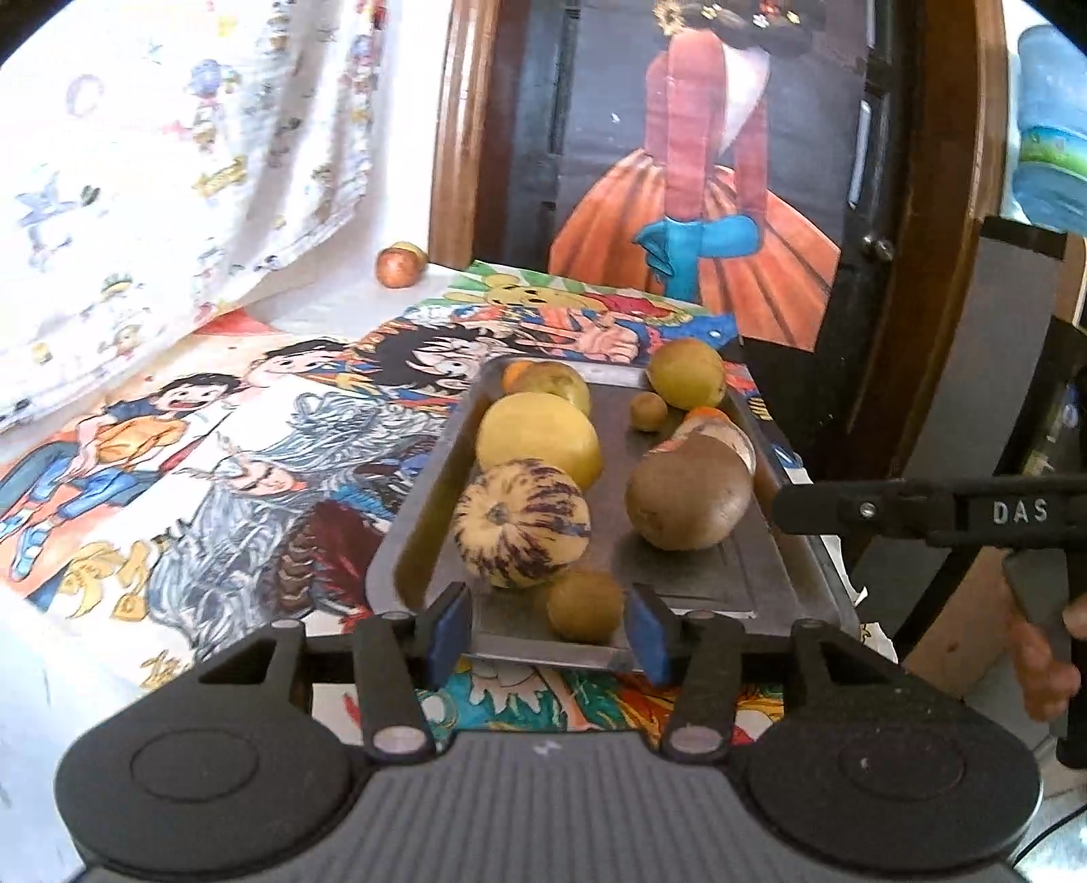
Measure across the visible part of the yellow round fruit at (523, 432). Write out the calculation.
Actual size ≈ 5.9 cm
Edges: (479, 424), (601, 448)
Apparent size = √((601 - 479)² + (448 - 424)²) = 124 px
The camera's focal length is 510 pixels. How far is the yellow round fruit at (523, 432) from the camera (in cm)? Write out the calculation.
Distance = focal length × actual size / apparent size = 510 × 5.9 / 124 = 24.3 cm
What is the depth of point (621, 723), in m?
0.15
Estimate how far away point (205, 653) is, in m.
0.13
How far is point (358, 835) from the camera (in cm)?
4.1
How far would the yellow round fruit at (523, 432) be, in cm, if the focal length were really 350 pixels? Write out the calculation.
Distance = focal length × actual size / apparent size = 350 × 5.9 / 124 = 16.7 cm
